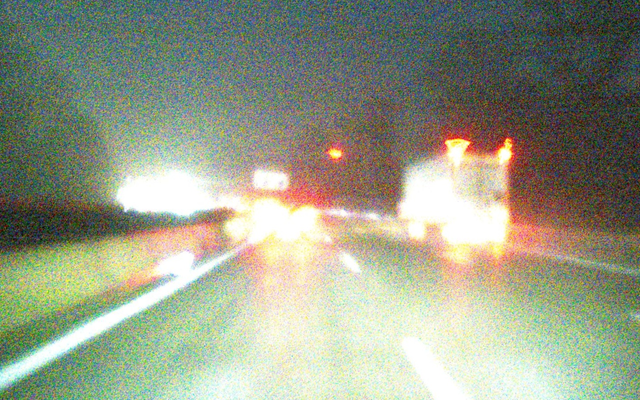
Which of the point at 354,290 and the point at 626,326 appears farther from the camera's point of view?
the point at 354,290

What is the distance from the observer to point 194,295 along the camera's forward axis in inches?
531

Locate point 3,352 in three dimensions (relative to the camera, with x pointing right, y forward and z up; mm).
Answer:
(-3920, 9647, -1807)

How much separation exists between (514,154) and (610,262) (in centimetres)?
1054

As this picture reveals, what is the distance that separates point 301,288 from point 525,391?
875 cm

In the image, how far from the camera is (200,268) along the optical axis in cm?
1992

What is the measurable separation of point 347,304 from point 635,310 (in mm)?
4561

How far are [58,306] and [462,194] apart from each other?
74.6ft

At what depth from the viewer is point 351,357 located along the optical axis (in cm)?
795

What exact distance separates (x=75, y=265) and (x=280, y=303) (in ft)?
11.8

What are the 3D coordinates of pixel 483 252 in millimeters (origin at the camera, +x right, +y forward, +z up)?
(6923, 31829, -2135)

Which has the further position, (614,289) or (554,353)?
(614,289)

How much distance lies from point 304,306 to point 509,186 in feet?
70.6

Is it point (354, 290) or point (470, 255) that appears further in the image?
point (470, 255)

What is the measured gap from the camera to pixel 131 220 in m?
20.6

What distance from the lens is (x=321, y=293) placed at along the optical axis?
46.7 ft

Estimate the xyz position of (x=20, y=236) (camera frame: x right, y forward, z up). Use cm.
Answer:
(-493, 1280, -58)

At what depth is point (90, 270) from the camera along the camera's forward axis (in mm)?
13820

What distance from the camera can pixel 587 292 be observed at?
46.1 ft

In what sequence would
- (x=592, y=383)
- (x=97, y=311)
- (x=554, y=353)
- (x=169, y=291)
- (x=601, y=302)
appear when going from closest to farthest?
(x=592, y=383) → (x=554, y=353) → (x=97, y=311) → (x=601, y=302) → (x=169, y=291)

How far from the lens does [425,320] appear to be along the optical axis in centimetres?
1060

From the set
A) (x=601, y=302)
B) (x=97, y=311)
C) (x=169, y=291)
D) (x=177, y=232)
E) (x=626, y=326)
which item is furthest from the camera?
(x=177, y=232)

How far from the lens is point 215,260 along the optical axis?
74.9 feet
